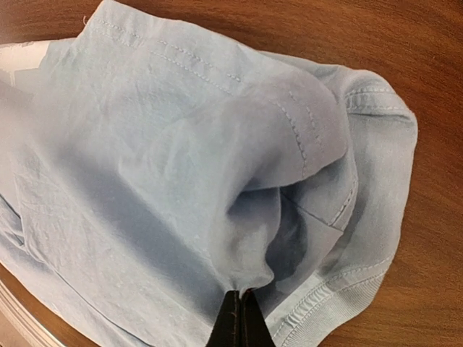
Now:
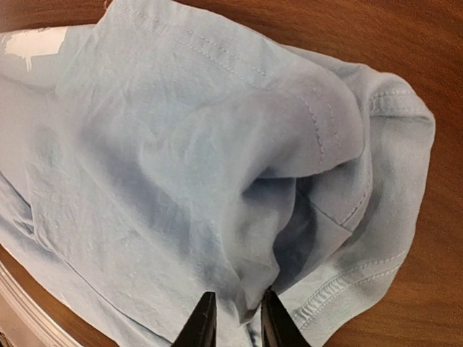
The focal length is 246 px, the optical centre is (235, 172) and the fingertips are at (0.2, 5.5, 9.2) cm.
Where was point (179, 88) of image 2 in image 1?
[155, 100]
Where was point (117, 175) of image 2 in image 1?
[95, 192]
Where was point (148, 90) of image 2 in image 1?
[125, 104]
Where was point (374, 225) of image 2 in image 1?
[358, 232]
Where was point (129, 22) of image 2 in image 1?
[107, 36]
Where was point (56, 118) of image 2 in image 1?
[33, 135]
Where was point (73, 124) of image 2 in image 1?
[50, 142]
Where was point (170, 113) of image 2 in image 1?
[147, 126]
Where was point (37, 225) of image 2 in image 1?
[27, 236]
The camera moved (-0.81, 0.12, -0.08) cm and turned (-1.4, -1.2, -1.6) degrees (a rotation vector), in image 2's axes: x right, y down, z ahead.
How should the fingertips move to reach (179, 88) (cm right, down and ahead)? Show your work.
Match in image 1: (155, 100)
Lens distortion: too large to triangulate
Depth by eye ≈ 11.3 cm
Right of the camera ≈ -2.7 cm
Down from the camera ≈ -4.1 cm
From the fingertips = (right, down, depth) - fingertips = (-2.7, -4.1, 11.3) - (0.2, 5.5, 9.2) = (-2.9, -9.6, 2.1) cm
Between the fingers? no
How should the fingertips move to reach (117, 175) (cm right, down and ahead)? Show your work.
Match in image 1: (95, 192)
Lens distortion: too large to triangulate
Depth by eye ≈ 12.1 cm
Right of the camera ≈ -6.3 cm
Down from the camera ≈ 0.2 cm
From the fingertips = (right, down, depth) - fingertips = (-6.3, 0.2, 12.1) - (0.2, 5.5, 9.2) = (-6.5, -5.3, 2.9) cm
Between the fingers? no
